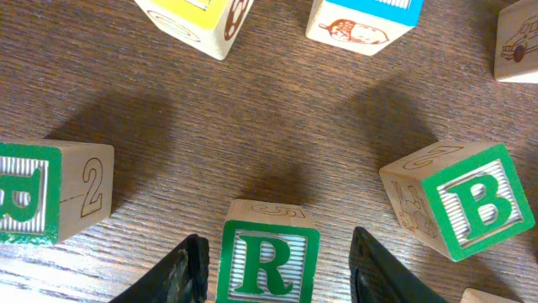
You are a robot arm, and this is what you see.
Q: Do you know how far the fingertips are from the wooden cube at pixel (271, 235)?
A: 15 millimeters
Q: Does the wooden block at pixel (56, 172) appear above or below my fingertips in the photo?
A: above
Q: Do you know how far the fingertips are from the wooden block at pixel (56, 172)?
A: 70 millimeters
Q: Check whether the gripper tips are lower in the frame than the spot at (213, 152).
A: yes
